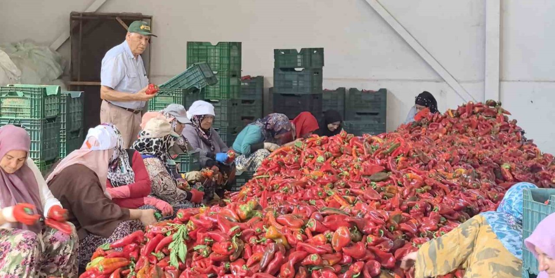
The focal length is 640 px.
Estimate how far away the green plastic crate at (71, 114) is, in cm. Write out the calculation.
Opposite edges: (71, 91), (71, 131)
True span ≈ 34.0 cm
Span in the image = 131 - 91 = 40 px
Depth = focal length * true span / span in the image = 640 * 34.0 / 40 = 544.0 cm
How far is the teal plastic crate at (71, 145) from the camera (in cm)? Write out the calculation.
Opposite edges: (61, 130), (61, 159)
True span ≈ 23.4 cm
Span in the image = 159 - 130 = 29 px
Depth = focal length * true span / span in the image = 640 * 23.4 / 29 = 516.4 cm
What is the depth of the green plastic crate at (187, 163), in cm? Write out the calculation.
Opposite edges: (173, 159), (200, 159)
True span ≈ 23.6 cm
Span in the image = 200 - 173 = 27 px
Depth = focal length * true span / span in the image = 640 * 23.6 / 27 = 559.4 cm
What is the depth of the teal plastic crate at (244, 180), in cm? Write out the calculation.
Opposite edges: (232, 191), (253, 171)
True span ≈ 30.6 cm
Span in the image = sqrt((253 - 232)^2 + (191 - 171)^2) = 29 px
Depth = focal length * true span / span in the image = 640 * 30.6 / 29 = 675.3 cm
